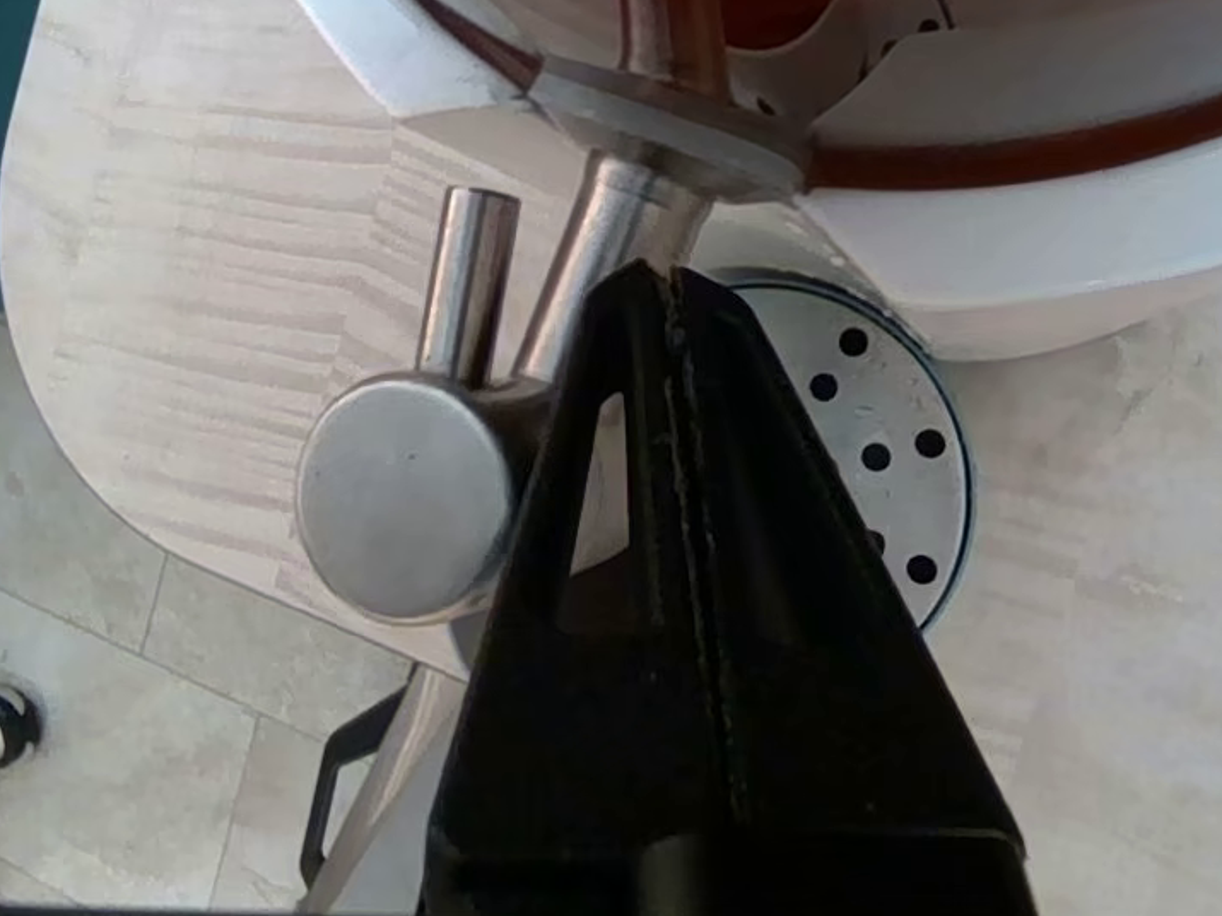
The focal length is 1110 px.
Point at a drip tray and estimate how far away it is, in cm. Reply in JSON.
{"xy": [887, 416], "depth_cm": 28.9}
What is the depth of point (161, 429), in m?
0.419
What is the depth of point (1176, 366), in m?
0.308
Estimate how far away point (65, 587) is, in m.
1.471
